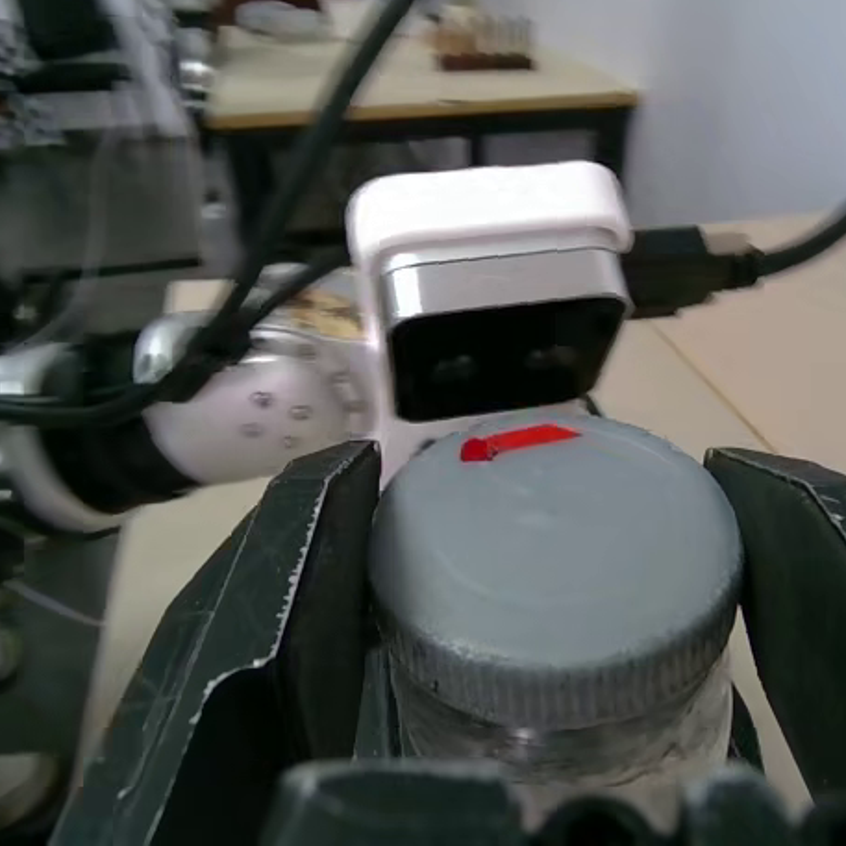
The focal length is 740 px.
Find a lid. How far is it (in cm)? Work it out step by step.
Location: (558, 563)
Edge pixels: (370, 562), (740, 579)
Size in the image = √((740 - 370)² + (579 - 562)²) = 370 px
Physical size ≈ 4.2 cm
Distance from the camera = focal length · physical size / size in the image = 740 · 4.2 / 370 = 8.4 cm
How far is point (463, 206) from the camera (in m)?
0.129
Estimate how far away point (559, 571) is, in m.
0.081
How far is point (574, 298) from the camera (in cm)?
12.6
